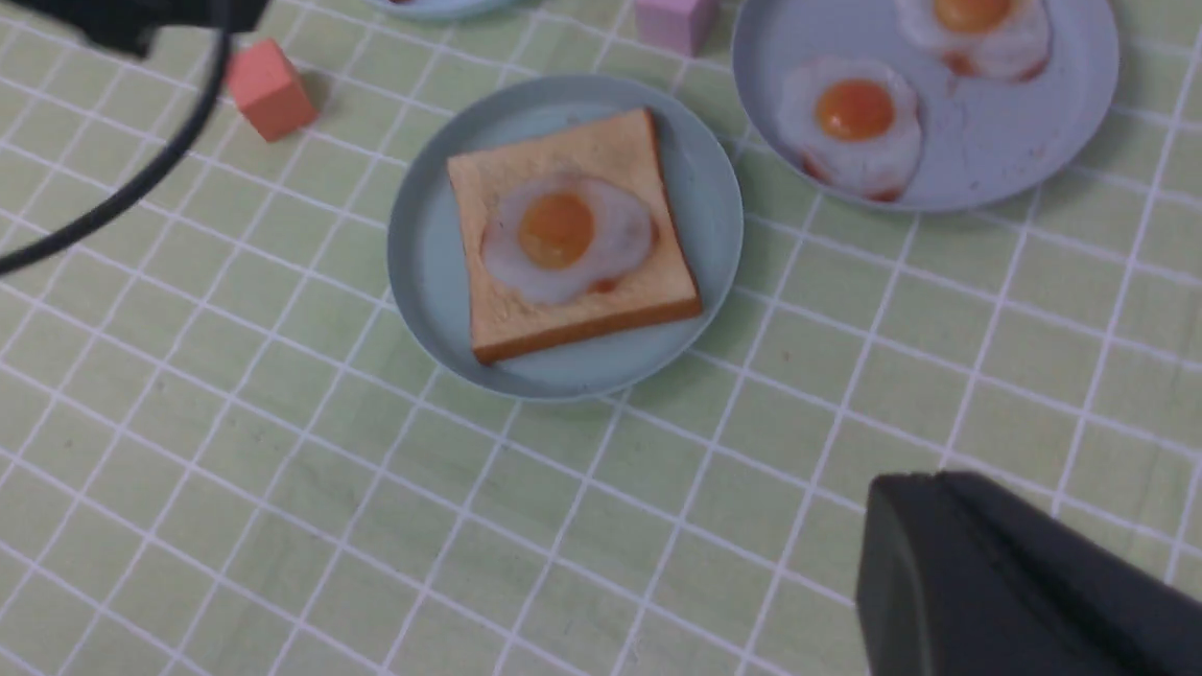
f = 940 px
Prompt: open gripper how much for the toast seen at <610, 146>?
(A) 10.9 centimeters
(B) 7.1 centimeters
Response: (A)

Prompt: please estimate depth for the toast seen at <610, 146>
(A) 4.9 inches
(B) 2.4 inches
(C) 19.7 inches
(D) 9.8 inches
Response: (C)

